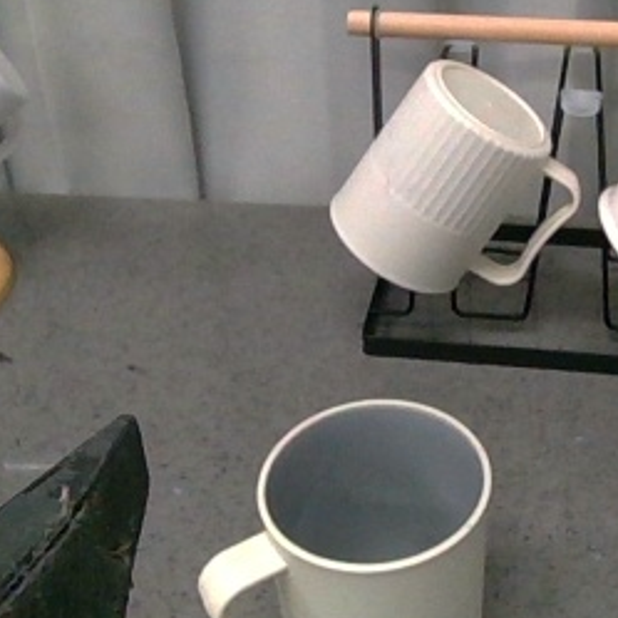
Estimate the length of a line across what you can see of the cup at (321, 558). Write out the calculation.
True span: about 9.1 cm
Edges: (221, 552), (483, 570)
Apparent span = sqrt((483 - 221)^2 + (570 - 552)^2) = 263 px
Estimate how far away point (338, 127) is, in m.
0.671
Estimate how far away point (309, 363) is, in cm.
55.6
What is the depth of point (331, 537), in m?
0.406
